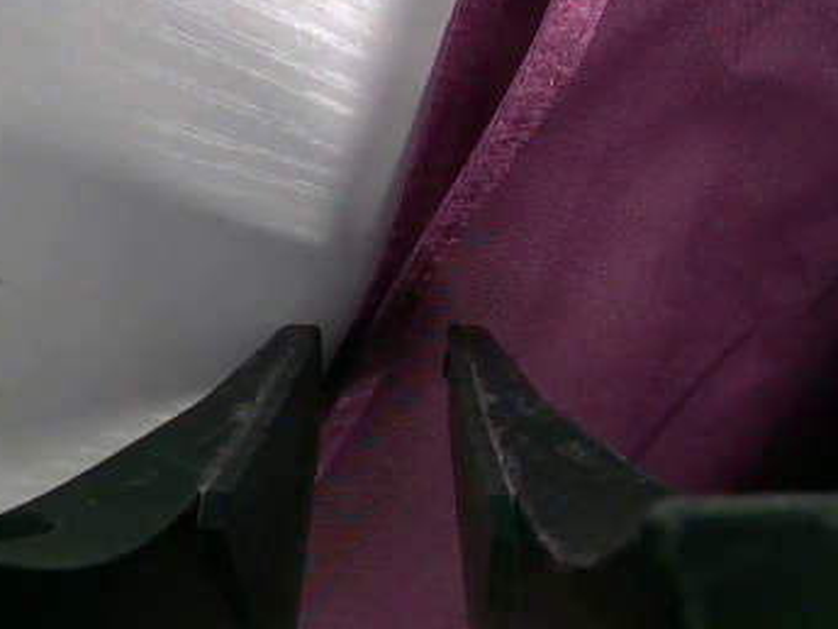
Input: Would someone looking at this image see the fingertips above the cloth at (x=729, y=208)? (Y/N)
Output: N.
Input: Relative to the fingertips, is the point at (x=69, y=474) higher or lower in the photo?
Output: In the photo, the point at (x=69, y=474) appears lower than the fingertips.
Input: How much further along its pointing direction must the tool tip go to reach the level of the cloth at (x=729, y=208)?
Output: It's 3.3 centimeters.
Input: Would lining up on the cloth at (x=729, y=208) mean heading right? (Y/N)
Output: Y
